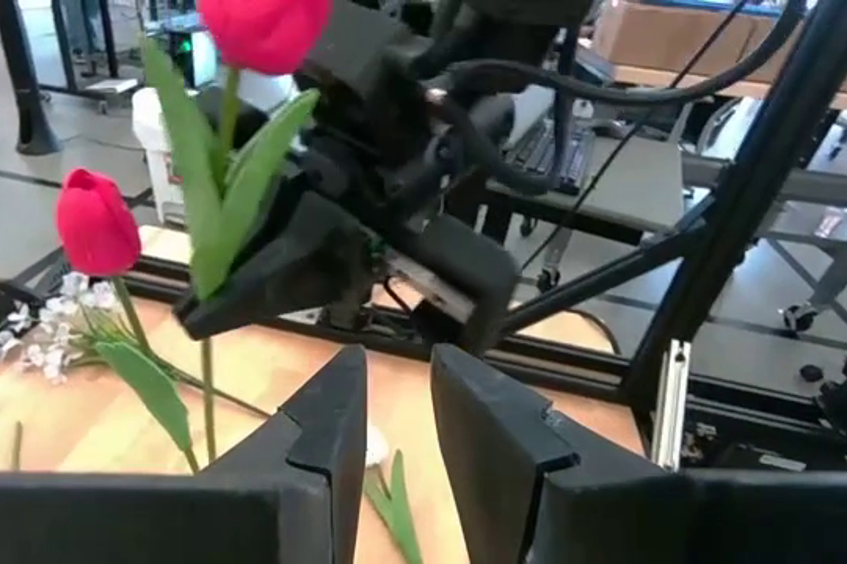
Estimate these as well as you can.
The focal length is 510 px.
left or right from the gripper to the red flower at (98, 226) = Left.
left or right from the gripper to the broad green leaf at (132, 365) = Left.
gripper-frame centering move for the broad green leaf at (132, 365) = Left: 0.12 m and down: 0.06 m.
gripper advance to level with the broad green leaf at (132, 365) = 0.12 m.
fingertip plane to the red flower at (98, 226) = 0.11 m.
